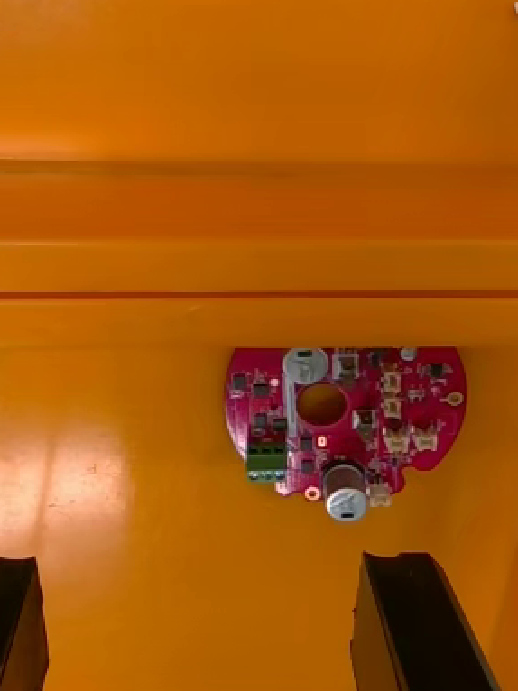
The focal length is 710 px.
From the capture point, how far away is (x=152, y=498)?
300 mm

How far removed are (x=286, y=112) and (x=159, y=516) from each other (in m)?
0.17

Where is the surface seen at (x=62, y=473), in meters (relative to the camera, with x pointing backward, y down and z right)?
(-0.288, 0.051, -0.079)

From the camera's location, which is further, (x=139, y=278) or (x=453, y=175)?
(x=453, y=175)

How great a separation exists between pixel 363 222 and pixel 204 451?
131mm

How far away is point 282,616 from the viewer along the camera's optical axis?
340 mm

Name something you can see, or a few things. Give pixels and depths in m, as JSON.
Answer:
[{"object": "spare circuit board", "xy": [343, 423], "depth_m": 0.285}]

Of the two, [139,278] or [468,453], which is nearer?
[139,278]

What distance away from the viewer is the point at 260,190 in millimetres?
222

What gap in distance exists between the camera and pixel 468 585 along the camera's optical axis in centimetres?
34.6

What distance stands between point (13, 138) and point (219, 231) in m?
0.09

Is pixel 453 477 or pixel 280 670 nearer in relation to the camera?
pixel 453 477

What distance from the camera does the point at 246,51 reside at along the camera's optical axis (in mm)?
221

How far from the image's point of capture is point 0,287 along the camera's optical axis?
180mm

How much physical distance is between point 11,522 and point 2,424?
0.05m

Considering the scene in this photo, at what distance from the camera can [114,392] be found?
0.27 metres

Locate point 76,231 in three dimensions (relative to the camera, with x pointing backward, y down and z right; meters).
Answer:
(-0.182, -0.030, -0.048)

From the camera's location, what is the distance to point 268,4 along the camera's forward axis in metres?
0.21
